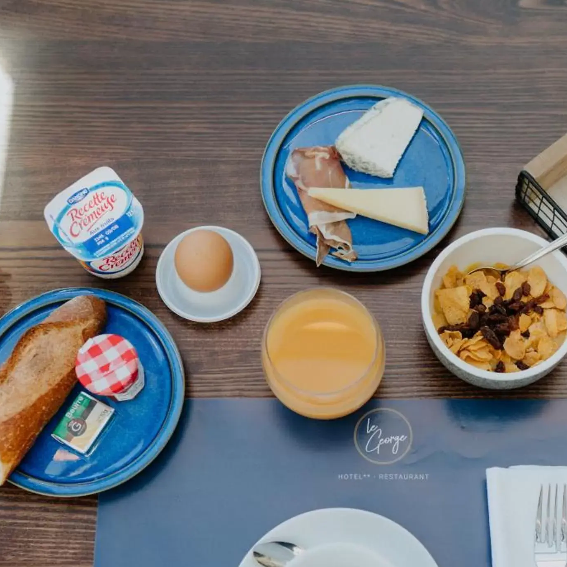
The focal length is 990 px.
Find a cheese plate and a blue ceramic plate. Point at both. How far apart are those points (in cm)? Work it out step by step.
Cheese plate: pixel (409, 172), depth ≈ 74.1 cm
Blue ceramic plate: pixel (129, 415), depth ≈ 70.7 cm
Offset in the image plane ≈ 27.1 cm
Depth offset = 74.1 - 70.7 = 3.4 cm
Distance = sqrt(offset in the image plane^2 + depth offset^2) = sqrt(27.1^2 + 3.4^2) = 27.3 cm
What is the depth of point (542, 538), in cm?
69.0
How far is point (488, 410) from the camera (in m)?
0.722
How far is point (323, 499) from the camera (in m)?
0.707
